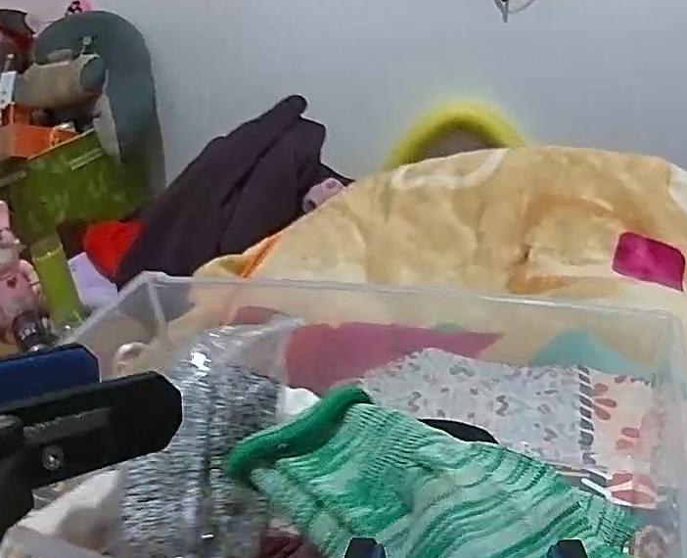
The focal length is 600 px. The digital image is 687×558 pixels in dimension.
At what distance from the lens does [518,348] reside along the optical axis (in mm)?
244

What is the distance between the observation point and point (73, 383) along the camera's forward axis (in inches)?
6.59

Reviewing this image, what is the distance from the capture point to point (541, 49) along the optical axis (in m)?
1.355

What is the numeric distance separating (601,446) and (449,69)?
1373mm

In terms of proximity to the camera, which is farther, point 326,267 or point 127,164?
point 127,164

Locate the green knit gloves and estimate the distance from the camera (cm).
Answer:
(439, 509), 13.1 cm

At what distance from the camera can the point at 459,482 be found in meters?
0.139

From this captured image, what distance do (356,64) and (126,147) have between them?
0.687 m

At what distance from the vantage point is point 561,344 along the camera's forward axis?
0.235 meters

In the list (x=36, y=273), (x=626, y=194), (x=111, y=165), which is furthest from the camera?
(x=111, y=165)

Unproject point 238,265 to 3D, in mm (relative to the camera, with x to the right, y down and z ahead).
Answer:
(-137, -20, 783)

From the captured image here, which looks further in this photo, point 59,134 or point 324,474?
point 59,134

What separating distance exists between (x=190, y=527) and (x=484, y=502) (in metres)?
0.081

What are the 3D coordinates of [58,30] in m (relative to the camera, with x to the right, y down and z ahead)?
(-0.926, -0.826, 1.669)

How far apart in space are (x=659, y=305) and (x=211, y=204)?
62.1 centimetres

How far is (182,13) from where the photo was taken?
5.318 feet

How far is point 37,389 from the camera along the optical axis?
159 mm

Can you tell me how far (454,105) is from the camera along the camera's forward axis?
149.5 cm
